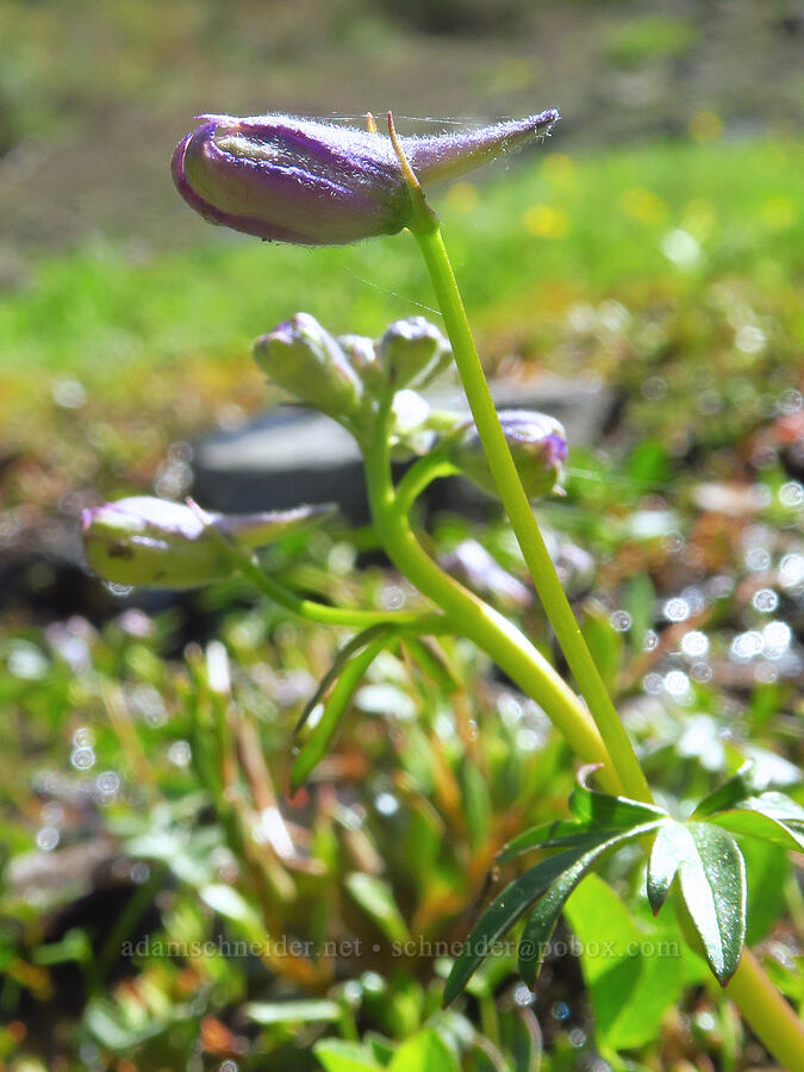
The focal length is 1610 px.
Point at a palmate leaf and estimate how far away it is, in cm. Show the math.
Location: (528, 898)
Edge pixels: (444, 986), (654, 822)
Size in the image = √((654 − 444)² + (986 − 822)²) = 266 px
Physical size ≈ 1.7 cm
Depth = focal length × physical size / size in the image = 1610 × 1.7 / 266 = 10.3 cm
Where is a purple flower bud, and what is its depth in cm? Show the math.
Location: (322, 174)
Edge pixels: (179, 185), (547, 131)
Size in the image = √((547 − 179)² + (185 − 131)²) = 372 px
Physical size ≈ 2.4 cm
Depth = focal length × physical size / size in the image = 1610 × 2.4 / 372 = 10.4 cm
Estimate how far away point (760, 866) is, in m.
0.136
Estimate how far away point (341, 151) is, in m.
0.101
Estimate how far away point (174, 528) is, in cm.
11.9
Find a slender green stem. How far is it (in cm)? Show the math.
Location: (524, 517)
Edge pixels: (419, 231), (639, 798)
Size in the image = √((639 − 419)² + (798 − 231)²) = 608 px
Physical size ≈ 4.0 cm
Depth = focal length × physical size / size in the image = 1610 × 4.0 / 608 = 10.6 cm
